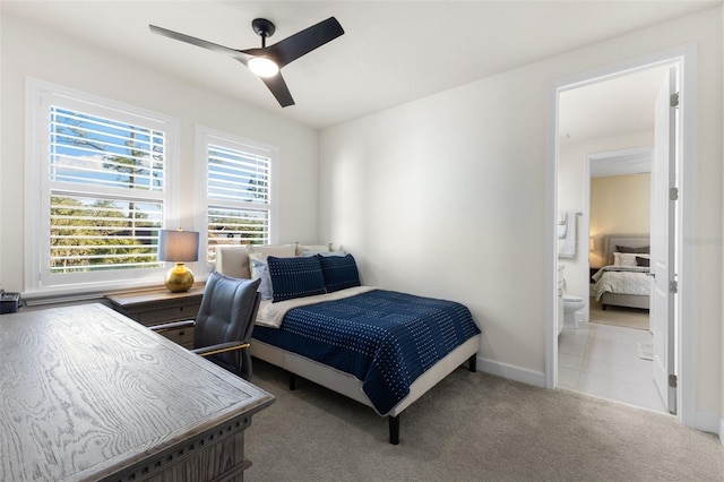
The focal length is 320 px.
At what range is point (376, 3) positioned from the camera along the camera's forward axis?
204 cm

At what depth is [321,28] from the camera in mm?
1850

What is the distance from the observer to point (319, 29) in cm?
186

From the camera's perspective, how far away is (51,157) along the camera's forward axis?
7.80 ft

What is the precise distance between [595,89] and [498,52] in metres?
1.38

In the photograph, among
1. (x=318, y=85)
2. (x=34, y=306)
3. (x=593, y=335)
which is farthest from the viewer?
(x=593, y=335)

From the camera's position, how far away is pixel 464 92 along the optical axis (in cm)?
308

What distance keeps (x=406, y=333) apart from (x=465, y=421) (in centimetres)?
71

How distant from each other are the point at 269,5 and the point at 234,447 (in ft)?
7.92

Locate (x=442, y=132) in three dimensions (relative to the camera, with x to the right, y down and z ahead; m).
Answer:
(0.82, -1.09, 3.22)

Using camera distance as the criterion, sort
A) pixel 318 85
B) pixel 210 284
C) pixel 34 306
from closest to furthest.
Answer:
pixel 210 284
pixel 34 306
pixel 318 85

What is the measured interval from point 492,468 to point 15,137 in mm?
3716

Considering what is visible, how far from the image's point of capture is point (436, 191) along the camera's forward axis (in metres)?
3.28

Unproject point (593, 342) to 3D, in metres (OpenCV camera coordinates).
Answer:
(2.73, 1.20, 3.76)

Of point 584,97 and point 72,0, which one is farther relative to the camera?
point 584,97

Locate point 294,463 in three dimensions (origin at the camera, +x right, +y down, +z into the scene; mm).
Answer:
(-368, 1214, 1738)

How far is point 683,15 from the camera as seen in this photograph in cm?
211

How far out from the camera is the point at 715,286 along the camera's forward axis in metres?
2.02

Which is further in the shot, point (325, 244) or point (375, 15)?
point (325, 244)

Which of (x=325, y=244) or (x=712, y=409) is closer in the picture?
(x=712, y=409)

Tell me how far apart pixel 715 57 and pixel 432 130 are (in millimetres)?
1982

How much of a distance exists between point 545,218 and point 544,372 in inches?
49.9

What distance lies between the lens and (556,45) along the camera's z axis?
246cm
